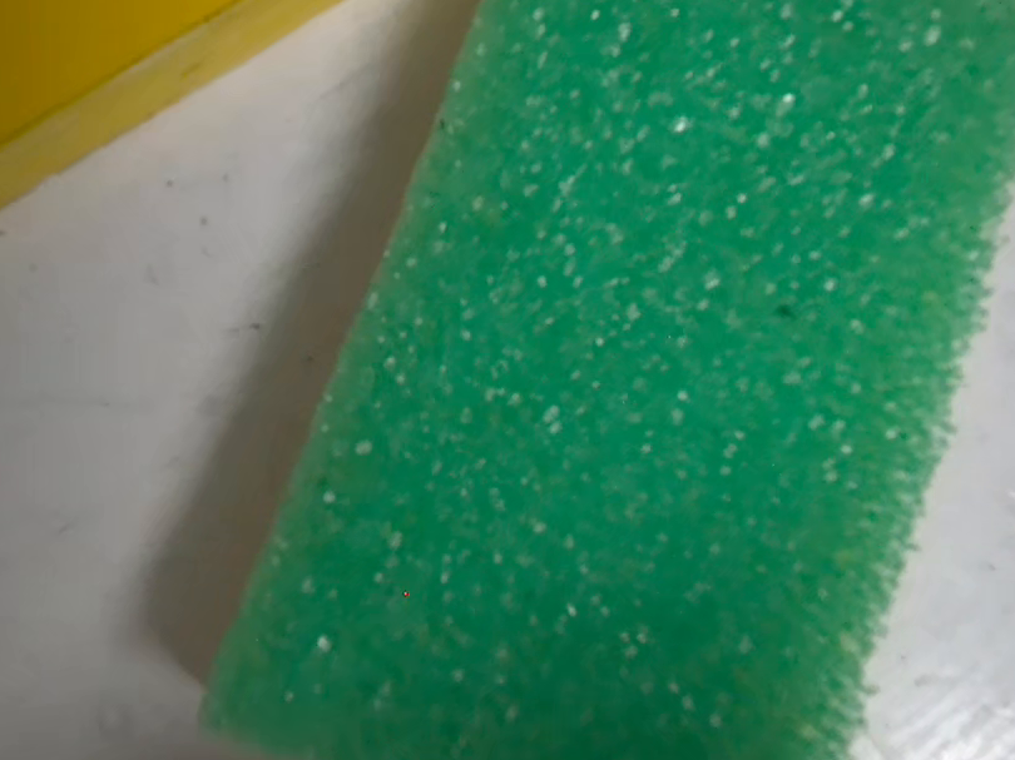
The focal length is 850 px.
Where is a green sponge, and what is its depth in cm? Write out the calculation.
Location: (624, 364)
Opposite edges: (383, 262), (930, 480)
Size in the image = √((930 − 383)² + (480 − 262)²) = 589 px
Real size ≈ 6.8 cm
Depth = focal length × real size ÷ size in the image = 850 × 6.8 ÷ 589 = 9.8 cm
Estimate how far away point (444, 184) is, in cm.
9.9
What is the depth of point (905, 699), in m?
0.11
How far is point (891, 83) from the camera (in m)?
0.10
